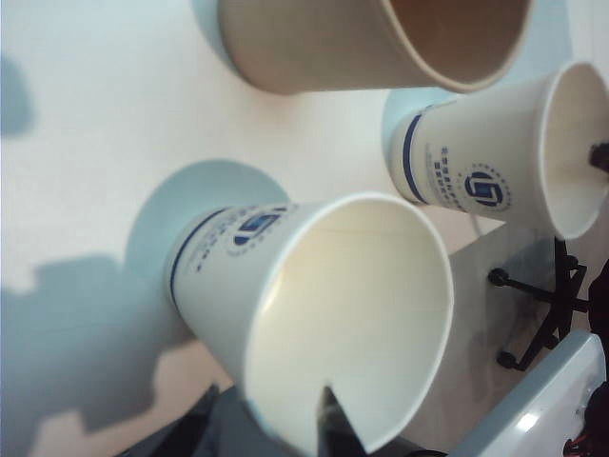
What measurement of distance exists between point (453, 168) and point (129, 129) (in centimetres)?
13.8

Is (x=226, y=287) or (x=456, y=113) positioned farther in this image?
(x=456, y=113)

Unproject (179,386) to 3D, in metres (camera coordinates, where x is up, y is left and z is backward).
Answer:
(-0.064, 0.055, -0.178)

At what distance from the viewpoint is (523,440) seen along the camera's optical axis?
0.383m

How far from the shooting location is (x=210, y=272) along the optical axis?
12.9 cm

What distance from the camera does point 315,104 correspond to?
0.667ft

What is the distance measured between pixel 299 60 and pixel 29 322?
0.124 m

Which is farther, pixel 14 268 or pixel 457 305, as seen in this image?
pixel 457 305

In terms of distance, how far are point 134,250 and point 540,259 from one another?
6.657 feet

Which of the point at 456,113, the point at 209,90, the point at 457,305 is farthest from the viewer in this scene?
the point at 457,305

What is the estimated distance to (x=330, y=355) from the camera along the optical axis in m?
0.158

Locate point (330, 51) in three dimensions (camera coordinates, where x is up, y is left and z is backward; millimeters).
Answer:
(51, -5, -125)

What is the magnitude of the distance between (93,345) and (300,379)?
7.5cm

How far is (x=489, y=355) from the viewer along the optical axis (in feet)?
5.678

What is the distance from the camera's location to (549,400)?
0.408m

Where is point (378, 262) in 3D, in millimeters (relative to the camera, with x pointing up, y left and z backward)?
(-12, -23, -153)

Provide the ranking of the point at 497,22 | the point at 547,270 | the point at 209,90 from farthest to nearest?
the point at 547,270, the point at 209,90, the point at 497,22

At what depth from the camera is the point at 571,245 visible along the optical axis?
209.0 cm

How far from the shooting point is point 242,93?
180 millimetres

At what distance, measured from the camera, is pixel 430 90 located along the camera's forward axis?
25.1cm

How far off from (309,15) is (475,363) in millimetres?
1766

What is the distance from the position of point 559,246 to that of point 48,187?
1996mm

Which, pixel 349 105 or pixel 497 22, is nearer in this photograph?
pixel 497 22
